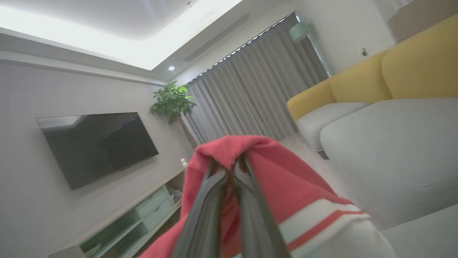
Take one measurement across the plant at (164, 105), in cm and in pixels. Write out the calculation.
True size ~ 72.9 cm
Edge pixels: (151, 113), (187, 94)
Apparent size = sqrt((187 - 151)**2 + (113 - 94)**2) = 41 px
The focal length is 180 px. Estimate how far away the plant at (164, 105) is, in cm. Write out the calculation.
Depth = focal length * true size / apparent size = 180 * 72.9 / 41 = 320.0 cm
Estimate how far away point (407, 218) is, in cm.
47.1
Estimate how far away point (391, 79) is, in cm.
120.3
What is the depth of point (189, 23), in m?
2.69
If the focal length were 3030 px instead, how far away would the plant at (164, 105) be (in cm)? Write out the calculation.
Depth = focal length * true size / apparent size = 3030 * 72.9 / 41 = 5387.5 cm
